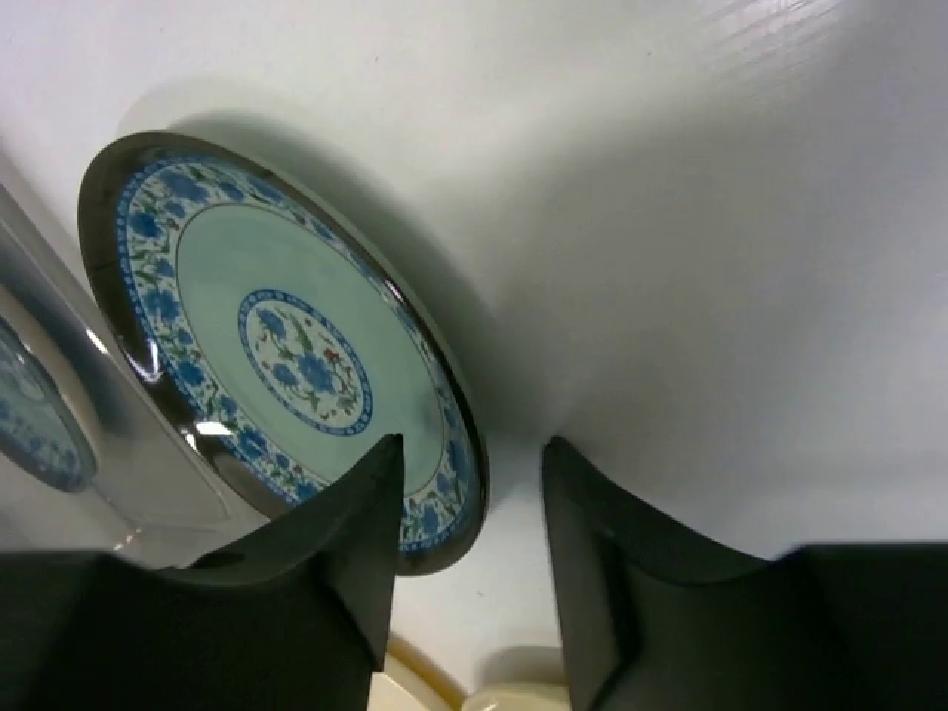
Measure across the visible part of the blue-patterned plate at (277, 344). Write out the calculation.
True size ≈ 14.3 cm
Opposite edges: (106, 150), (464, 552)
Size in the image = √((464 − 106)² + (552 − 150)²) = 538 px
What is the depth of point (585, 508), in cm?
9.4
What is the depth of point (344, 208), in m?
0.136
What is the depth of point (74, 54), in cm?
15.6
